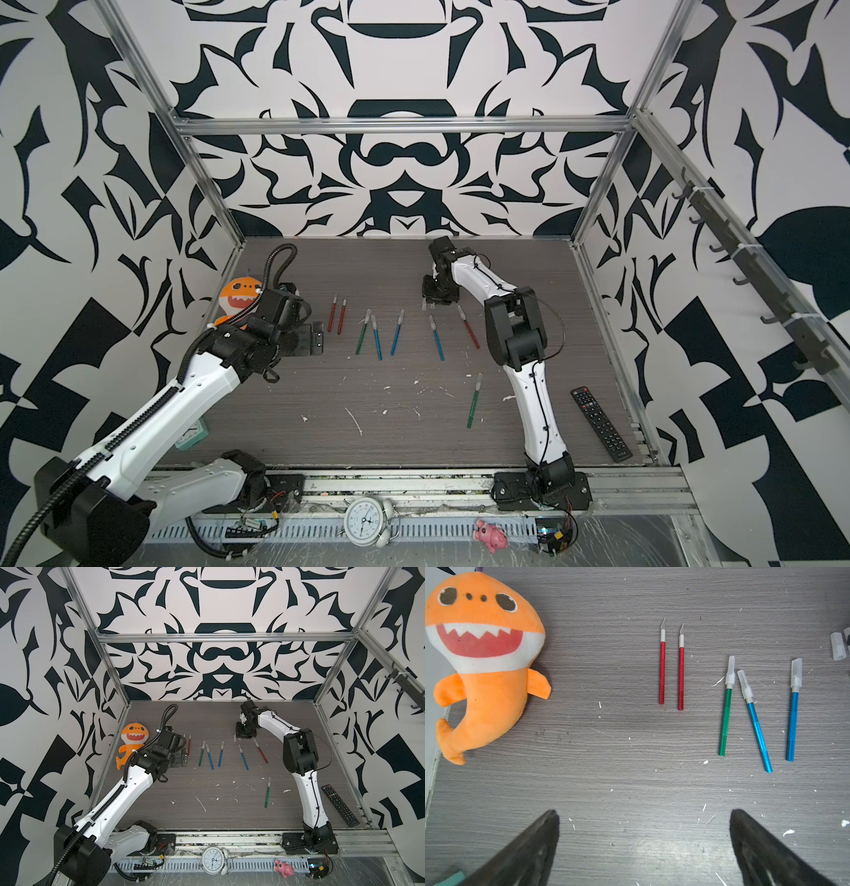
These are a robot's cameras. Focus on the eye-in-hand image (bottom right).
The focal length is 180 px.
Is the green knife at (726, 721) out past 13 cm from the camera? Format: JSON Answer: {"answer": true}
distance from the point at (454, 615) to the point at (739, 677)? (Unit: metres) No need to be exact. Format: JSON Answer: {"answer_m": 0.37}
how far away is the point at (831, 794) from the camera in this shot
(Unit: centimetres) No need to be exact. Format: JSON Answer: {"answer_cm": 24}
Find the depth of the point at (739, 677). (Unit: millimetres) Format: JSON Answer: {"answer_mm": 263}
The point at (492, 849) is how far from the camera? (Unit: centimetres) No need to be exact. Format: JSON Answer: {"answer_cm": 26}
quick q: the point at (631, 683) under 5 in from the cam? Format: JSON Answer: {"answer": false}
